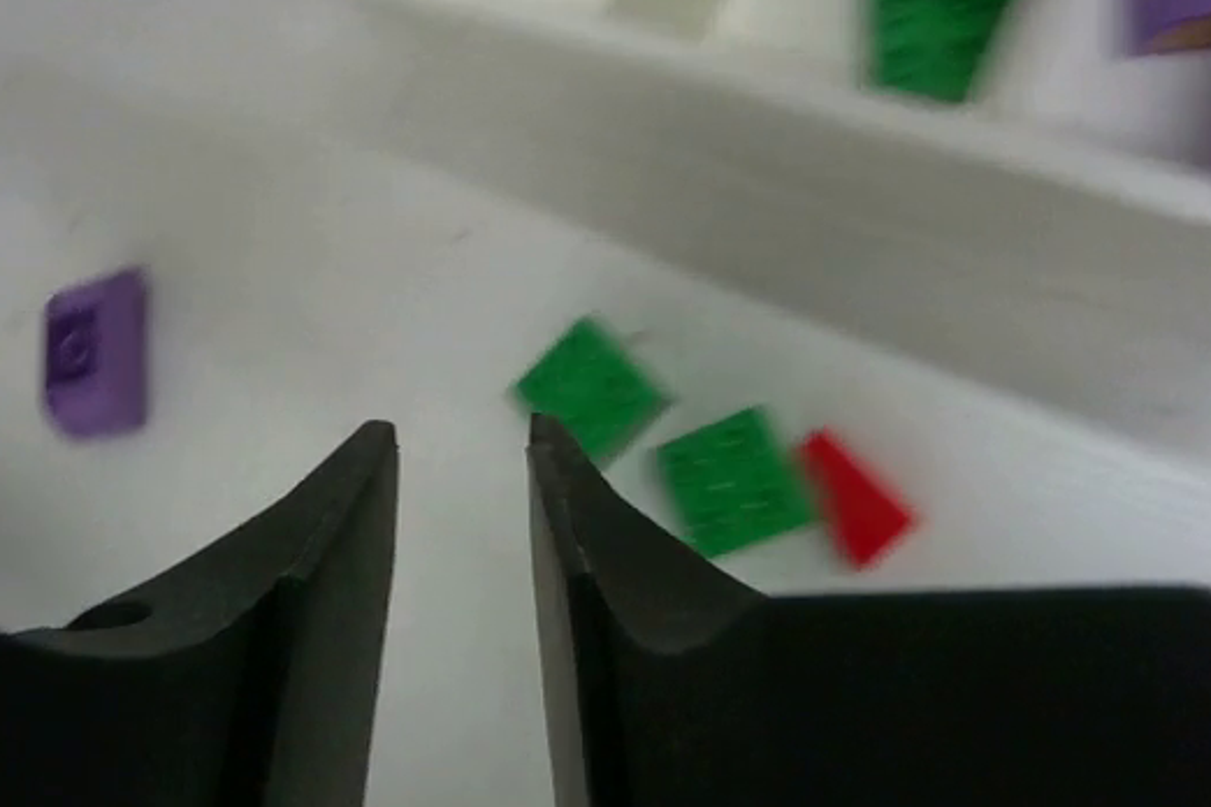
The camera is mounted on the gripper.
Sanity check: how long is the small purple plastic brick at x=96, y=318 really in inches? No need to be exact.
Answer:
2
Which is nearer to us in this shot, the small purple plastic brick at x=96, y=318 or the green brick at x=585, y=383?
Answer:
green brick
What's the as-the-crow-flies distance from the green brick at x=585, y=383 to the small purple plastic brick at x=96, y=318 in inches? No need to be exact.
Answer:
8
